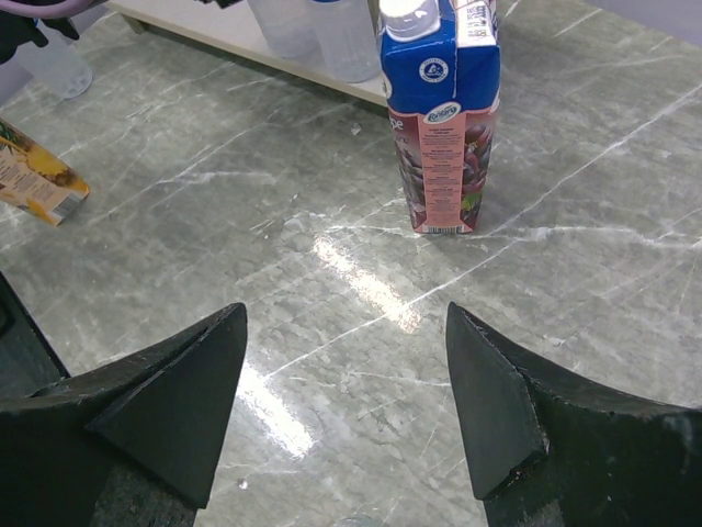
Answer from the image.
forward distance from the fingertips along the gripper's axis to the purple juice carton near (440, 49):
15.2 cm.
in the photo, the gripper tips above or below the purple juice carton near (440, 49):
Below.
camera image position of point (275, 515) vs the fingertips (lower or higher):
Lower.
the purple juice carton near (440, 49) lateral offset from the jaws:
4.7 cm to the right.
